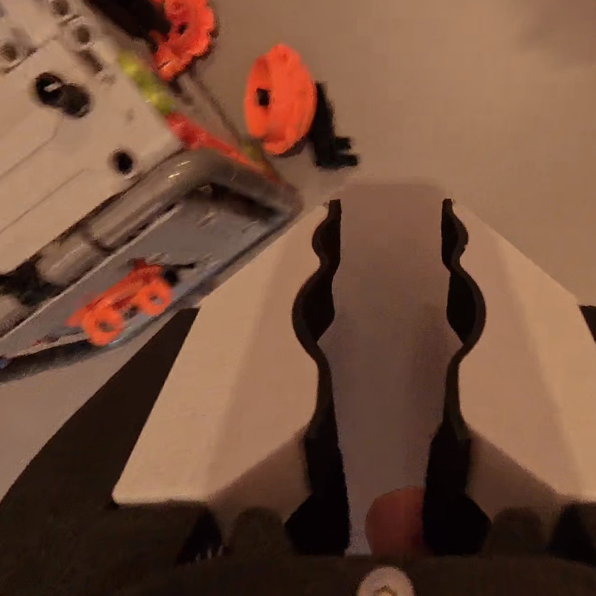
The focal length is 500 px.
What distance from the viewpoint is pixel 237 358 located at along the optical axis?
0.086m

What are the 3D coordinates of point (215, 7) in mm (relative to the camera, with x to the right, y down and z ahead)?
(-34, -129, 219)

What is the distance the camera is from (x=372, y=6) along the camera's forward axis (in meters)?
0.200

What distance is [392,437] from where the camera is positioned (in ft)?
0.617

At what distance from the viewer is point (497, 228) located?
181 mm

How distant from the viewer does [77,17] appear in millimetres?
119

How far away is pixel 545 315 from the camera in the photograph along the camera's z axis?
8.5 cm

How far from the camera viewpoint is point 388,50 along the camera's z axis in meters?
0.197

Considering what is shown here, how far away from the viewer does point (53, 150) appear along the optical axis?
0.115m

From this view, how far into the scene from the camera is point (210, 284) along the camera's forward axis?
0.210 metres

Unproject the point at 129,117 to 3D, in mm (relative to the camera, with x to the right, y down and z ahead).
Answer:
(-34, -39, 111)

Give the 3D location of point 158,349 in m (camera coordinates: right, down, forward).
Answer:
(-0.022, 0.008, 0.091)
